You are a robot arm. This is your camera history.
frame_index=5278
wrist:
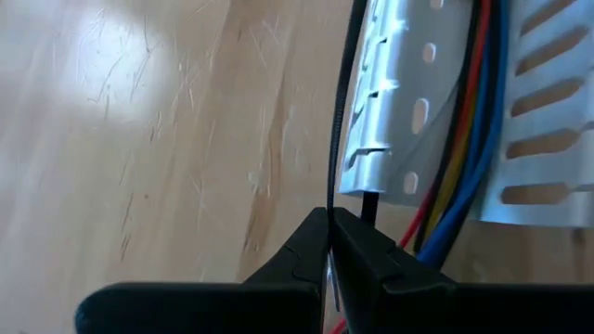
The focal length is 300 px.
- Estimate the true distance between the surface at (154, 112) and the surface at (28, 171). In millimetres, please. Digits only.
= 107
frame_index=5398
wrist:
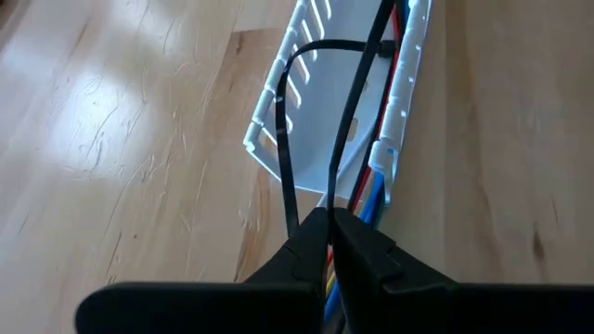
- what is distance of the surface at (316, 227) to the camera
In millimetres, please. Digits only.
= 86
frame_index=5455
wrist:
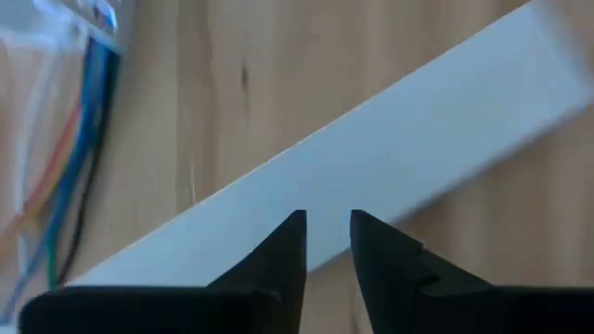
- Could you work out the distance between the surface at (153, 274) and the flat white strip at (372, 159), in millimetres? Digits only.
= 113
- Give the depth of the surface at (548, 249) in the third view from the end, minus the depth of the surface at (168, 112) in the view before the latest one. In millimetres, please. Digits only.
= -92
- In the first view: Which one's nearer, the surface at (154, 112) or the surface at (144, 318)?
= surface at (144, 318)
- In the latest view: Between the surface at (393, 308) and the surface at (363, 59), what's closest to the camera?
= surface at (393, 308)
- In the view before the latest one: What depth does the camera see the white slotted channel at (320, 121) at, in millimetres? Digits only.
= 154
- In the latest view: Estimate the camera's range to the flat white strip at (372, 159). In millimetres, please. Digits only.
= 140
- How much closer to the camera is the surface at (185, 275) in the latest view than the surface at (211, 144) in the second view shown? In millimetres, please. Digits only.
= 36
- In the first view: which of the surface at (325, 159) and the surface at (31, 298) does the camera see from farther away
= surface at (31, 298)
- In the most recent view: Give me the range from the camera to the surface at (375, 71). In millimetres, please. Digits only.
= 140
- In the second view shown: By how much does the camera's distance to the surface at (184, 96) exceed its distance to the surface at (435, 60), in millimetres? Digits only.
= 42
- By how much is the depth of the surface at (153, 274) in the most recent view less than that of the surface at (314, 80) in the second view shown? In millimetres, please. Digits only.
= 25
